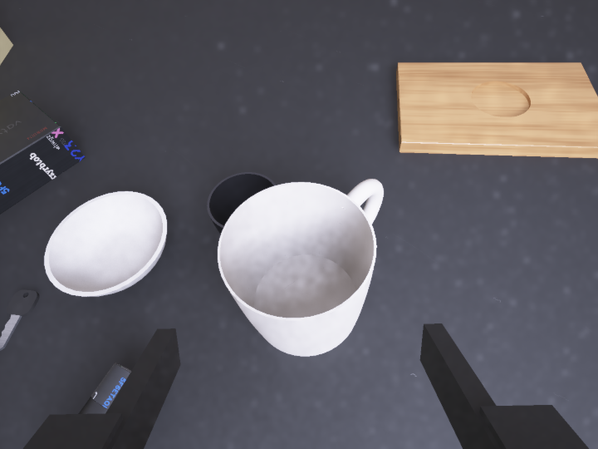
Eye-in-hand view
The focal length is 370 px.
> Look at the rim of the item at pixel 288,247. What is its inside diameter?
about 78 mm
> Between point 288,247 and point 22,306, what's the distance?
about 194 mm
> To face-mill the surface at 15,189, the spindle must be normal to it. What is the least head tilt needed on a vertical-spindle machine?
about 90 degrees
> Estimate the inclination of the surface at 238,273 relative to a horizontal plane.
about 87 degrees
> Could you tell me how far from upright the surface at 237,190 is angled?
about 4 degrees
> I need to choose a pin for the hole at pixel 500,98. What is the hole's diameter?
about 50 mm
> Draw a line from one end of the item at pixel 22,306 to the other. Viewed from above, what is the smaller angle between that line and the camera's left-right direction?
about 83 degrees
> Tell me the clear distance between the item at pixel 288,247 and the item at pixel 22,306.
about 157 mm
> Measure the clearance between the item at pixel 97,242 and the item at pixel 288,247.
about 63 mm
